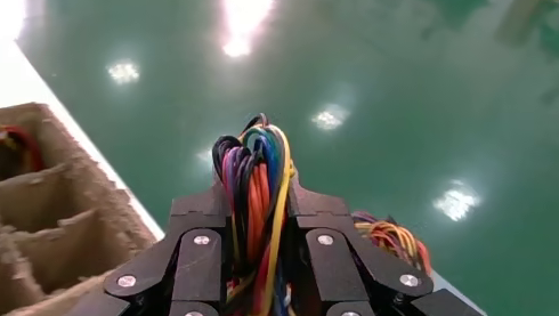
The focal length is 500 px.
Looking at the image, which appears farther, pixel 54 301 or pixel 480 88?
pixel 480 88

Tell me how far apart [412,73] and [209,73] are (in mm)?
1390

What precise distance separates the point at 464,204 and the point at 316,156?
0.699m

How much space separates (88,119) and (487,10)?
395.7cm

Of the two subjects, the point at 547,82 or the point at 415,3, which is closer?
the point at 547,82

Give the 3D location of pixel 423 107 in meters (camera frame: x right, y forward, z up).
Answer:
(0.820, 3.005, 0.287)

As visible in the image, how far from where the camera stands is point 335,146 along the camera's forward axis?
96.93 inches

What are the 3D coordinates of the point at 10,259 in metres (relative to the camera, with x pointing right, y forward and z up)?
(-0.225, 0.390, -0.085)

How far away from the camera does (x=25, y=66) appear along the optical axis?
1057 mm

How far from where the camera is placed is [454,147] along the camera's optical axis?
2.734 m

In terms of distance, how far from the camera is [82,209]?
490 mm

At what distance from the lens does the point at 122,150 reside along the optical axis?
6.689 ft

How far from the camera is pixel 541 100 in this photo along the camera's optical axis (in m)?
3.481

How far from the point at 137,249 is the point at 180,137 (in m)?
1.824

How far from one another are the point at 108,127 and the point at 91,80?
39.3 centimetres

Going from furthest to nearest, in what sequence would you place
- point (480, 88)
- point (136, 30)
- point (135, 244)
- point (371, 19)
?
point (371, 19) → point (480, 88) → point (136, 30) → point (135, 244)

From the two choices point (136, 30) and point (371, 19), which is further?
point (371, 19)

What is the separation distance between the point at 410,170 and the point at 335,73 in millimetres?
893

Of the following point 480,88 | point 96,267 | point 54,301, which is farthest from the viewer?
point 480,88

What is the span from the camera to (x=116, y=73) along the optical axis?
247.3 centimetres

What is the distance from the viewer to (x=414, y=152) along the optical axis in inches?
102.69

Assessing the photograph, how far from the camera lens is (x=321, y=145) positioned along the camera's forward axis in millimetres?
2431

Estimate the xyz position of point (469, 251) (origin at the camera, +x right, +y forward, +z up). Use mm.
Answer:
(762, 2113, -383)
